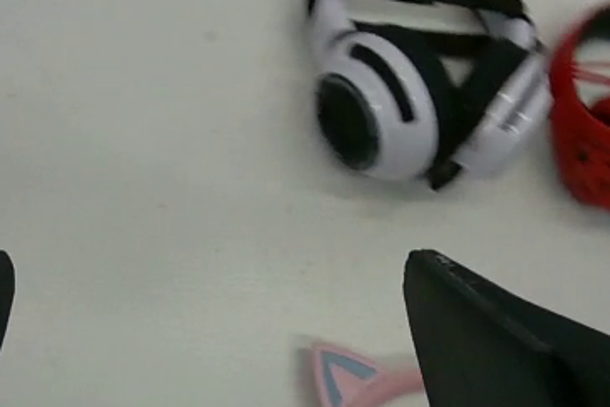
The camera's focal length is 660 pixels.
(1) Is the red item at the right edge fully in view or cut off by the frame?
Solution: Cut off by the frame
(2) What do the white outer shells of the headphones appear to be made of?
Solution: Glossy plastic
(3) How much more must the gripper move forward for its fingers to be level with the pink cat ear at [337, 374]? Answer in a sentence.
Solution: Ignoring sideways offset, the pink cat ear at [337, 374] is ahead of the fingertips along the gripper's pointing direction by 8.9 cm.
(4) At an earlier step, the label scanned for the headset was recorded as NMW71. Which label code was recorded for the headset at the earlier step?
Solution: NMW71
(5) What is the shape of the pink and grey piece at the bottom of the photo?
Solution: It is roughly triangular with a pointed tip.
